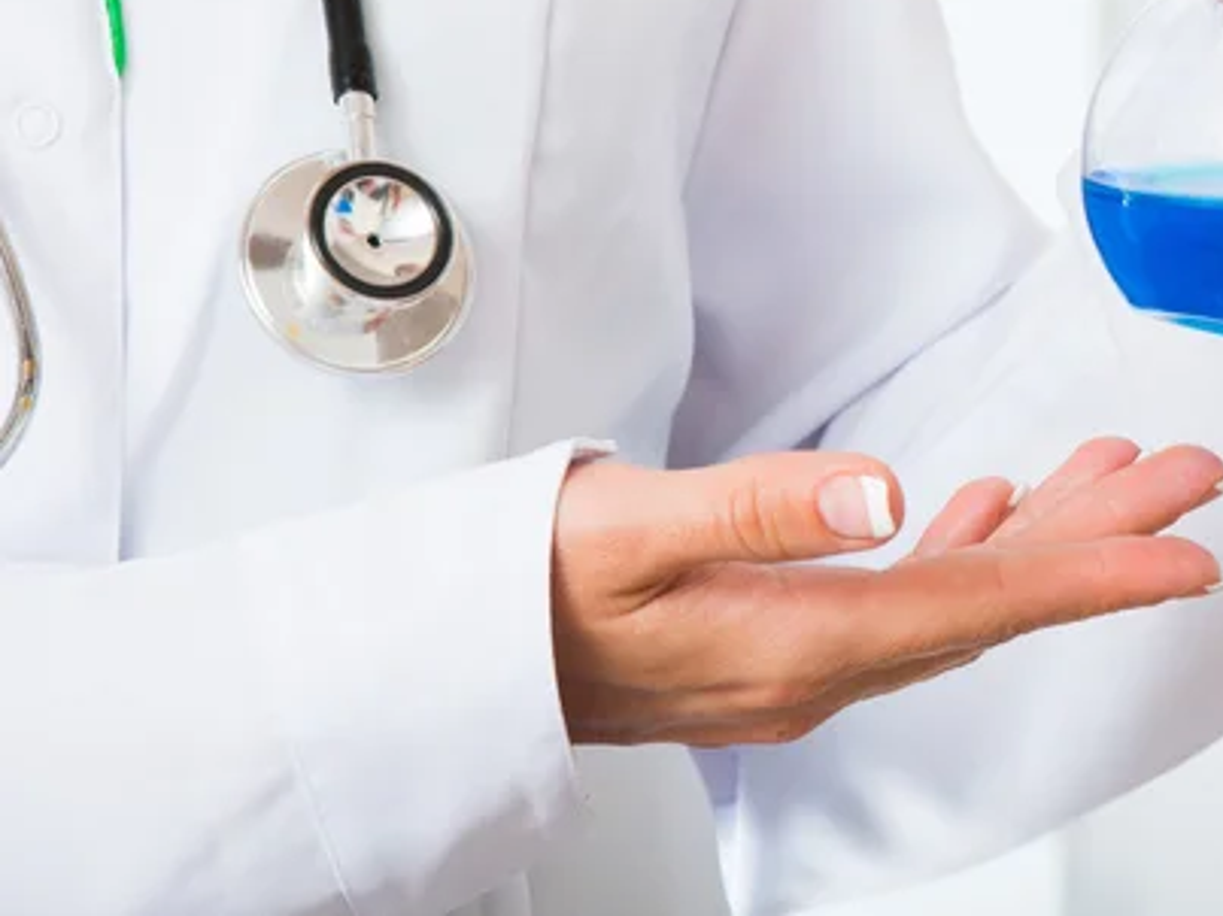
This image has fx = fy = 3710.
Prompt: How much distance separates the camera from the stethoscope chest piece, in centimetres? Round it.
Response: 72

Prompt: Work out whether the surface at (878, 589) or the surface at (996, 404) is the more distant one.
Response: surface at (996, 404)

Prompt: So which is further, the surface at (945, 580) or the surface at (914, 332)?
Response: surface at (914, 332)

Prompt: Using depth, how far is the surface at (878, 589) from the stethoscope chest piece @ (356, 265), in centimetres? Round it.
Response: 15

